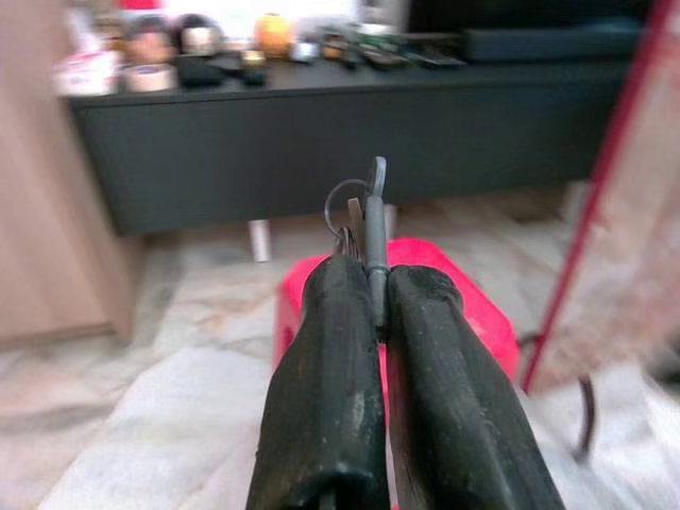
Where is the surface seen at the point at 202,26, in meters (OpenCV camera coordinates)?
(-0.368, -0.602, 1.126)

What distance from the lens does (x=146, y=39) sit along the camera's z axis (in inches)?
40.22

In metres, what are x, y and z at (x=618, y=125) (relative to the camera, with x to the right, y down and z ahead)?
(0.317, -0.149, 0.491)

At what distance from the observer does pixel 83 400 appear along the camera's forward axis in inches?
37.43

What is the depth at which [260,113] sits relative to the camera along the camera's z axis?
971 millimetres

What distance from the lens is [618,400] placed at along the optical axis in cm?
101.7

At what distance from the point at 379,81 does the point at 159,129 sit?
516mm

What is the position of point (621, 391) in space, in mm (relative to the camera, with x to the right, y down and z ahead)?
(673, 330, 1036)

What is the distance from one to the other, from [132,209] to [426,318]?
3.596 ft

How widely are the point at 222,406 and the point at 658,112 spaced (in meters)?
0.918

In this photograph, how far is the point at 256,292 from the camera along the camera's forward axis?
1.239m

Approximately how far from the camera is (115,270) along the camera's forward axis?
104.1 centimetres

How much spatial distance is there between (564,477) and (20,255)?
3.885 feet

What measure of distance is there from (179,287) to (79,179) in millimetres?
433

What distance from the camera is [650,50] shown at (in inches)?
17.55

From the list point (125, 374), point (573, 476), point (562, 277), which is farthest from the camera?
point (125, 374)

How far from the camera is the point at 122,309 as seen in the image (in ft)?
3.460

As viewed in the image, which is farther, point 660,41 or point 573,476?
point 573,476

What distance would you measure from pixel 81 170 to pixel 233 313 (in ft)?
1.637

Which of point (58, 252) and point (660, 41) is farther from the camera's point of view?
point (58, 252)

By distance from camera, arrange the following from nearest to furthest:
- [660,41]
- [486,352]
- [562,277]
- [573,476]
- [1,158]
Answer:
1. [486,352]
2. [660,41]
3. [562,277]
4. [1,158]
5. [573,476]

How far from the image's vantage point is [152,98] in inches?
35.37
